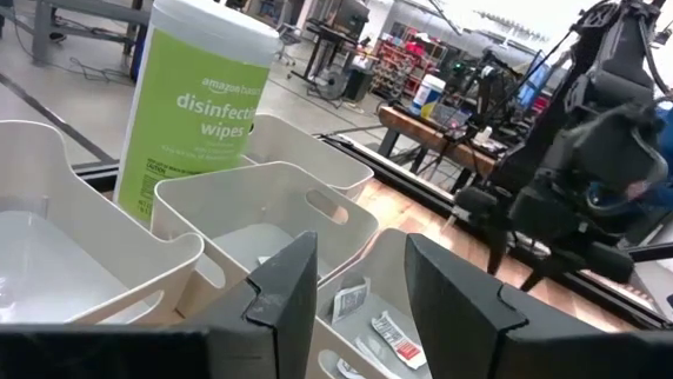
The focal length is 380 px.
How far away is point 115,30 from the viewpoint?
3.545 meters

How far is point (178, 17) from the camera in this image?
0.281 meters

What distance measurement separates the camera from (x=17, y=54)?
9.259ft

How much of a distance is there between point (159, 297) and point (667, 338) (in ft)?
0.867

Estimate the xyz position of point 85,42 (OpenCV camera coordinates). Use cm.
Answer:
(-249.5, -145.4, 370.5)

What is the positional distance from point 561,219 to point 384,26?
16.452ft

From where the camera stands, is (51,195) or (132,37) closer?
(51,195)

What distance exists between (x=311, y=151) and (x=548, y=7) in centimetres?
498.4

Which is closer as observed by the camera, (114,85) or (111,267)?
(111,267)

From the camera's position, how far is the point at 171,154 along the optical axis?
1.052 ft

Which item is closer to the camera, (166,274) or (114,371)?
(114,371)

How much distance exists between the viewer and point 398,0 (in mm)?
4799

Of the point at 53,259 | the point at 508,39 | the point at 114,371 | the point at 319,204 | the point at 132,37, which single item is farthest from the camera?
the point at 508,39

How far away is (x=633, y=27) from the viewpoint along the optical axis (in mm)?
472

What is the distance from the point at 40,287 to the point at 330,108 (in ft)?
14.529

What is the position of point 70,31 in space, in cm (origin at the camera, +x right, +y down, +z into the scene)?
(-219.8, -130.4, 307.2)

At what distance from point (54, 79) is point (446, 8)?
13.828 ft

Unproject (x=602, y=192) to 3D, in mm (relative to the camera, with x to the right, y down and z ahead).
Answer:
(250, 3, 359)

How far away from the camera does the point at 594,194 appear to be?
36.4cm

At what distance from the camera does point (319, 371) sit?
230mm

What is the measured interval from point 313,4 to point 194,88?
16.820 feet

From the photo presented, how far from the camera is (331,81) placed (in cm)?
502.7

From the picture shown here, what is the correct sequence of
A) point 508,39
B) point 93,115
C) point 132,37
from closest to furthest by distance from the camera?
point 93,115 < point 132,37 < point 508,39
